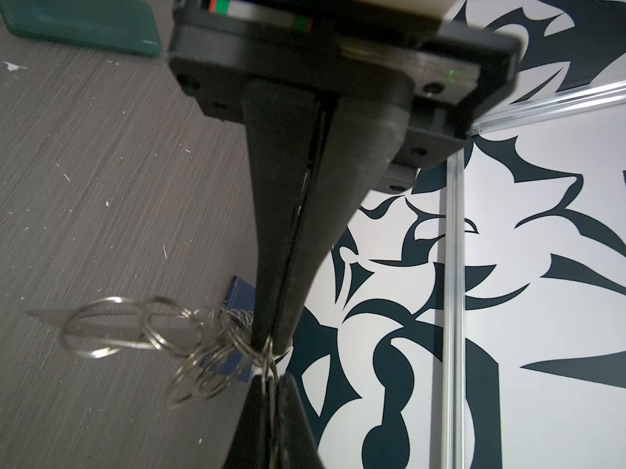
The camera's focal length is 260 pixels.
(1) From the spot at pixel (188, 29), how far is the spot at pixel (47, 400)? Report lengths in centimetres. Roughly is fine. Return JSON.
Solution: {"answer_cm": 45}
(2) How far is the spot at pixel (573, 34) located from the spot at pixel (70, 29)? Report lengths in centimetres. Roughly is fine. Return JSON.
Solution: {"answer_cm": 79}
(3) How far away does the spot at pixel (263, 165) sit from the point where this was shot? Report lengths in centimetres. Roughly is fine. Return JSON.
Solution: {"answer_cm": 7}
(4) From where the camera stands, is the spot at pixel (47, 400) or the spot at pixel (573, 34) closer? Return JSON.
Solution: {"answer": "spot at pixel (47, 400)"}
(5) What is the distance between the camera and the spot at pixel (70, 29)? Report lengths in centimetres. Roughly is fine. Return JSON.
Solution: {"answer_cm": 31}
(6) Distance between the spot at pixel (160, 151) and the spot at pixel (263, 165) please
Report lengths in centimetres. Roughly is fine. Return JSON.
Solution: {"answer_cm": 45}
